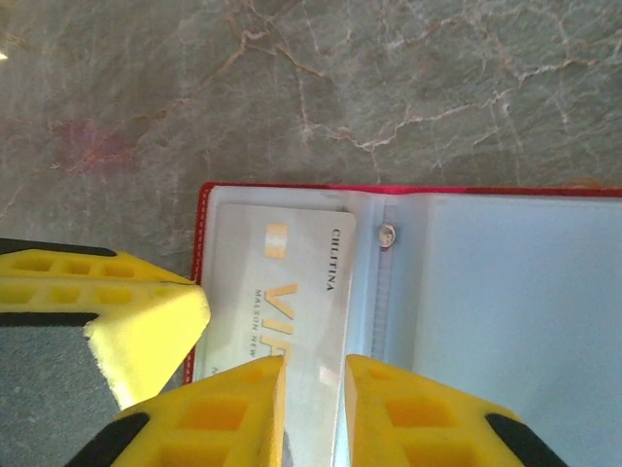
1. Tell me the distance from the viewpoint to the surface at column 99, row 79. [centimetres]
21.5cm.
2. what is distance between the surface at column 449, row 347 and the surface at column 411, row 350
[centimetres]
1.0cm.
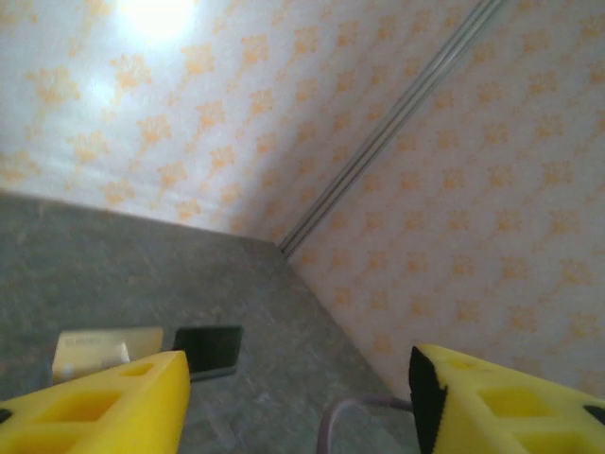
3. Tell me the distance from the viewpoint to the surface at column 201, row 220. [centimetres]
76.6cm.
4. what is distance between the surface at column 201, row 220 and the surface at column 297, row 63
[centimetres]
35.6cm.
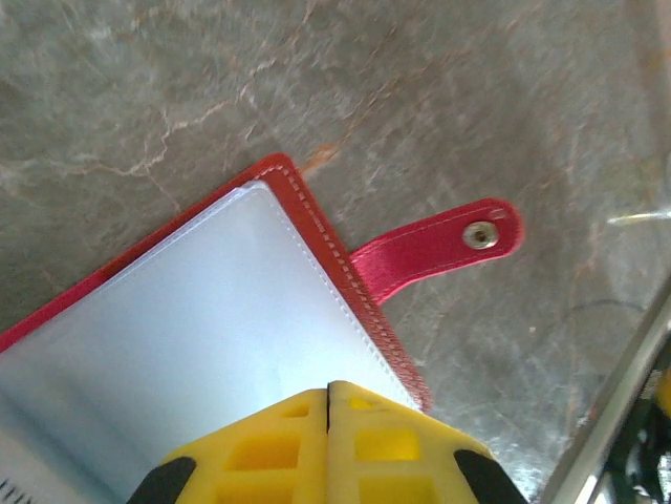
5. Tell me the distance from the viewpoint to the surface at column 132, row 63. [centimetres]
10.0cm.
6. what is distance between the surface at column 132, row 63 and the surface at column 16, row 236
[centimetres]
4.9cm.
